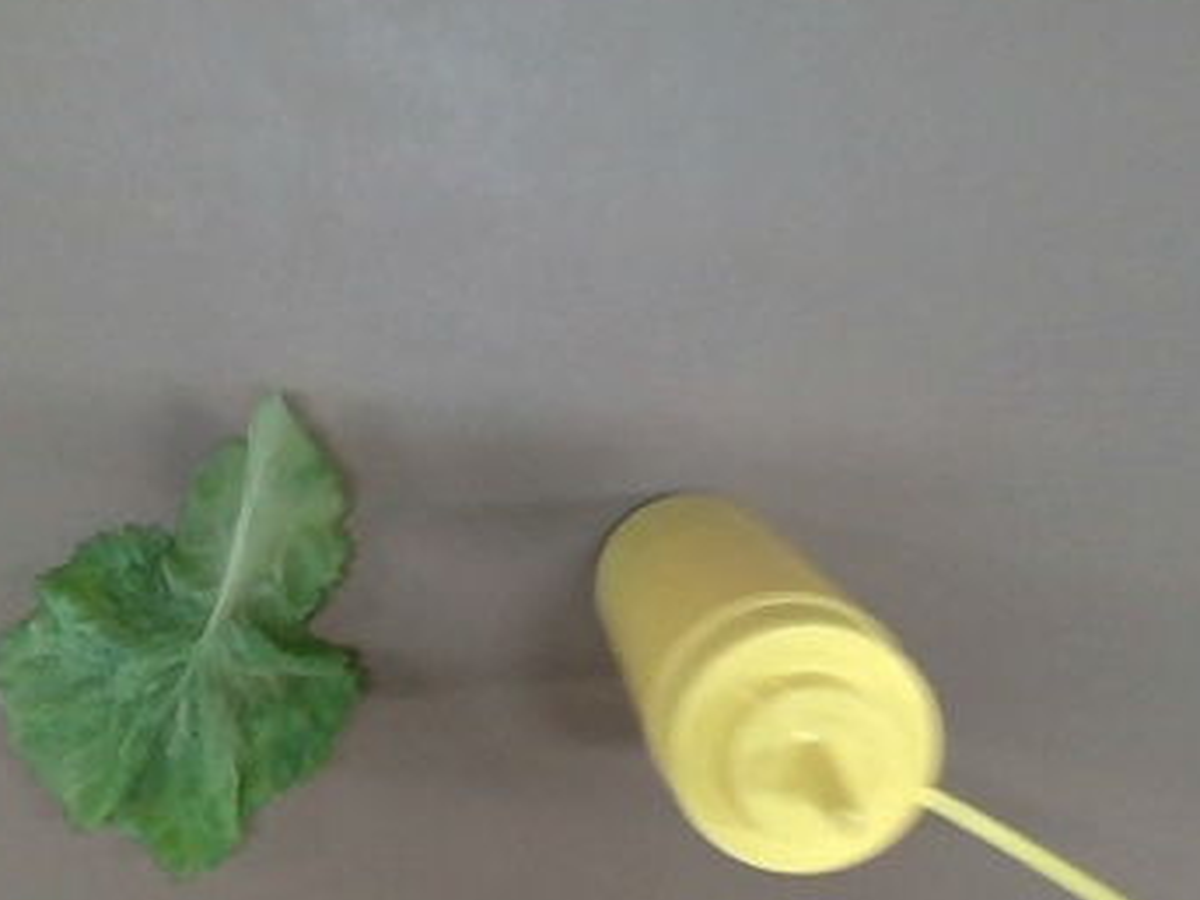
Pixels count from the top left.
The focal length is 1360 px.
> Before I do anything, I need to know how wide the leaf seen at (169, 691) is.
About 5.5 inches.
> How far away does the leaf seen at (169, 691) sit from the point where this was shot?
About 18.4 inches.
